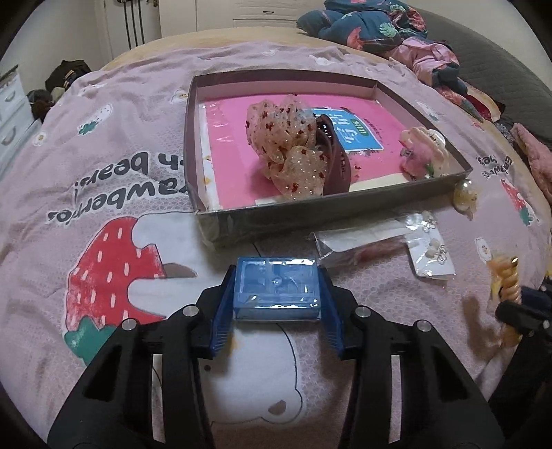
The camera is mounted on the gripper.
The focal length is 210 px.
**the small blue box how wide
[inches]**
1.6

**From this vantage point, how far off is the small blue box? [inches]**
3.8

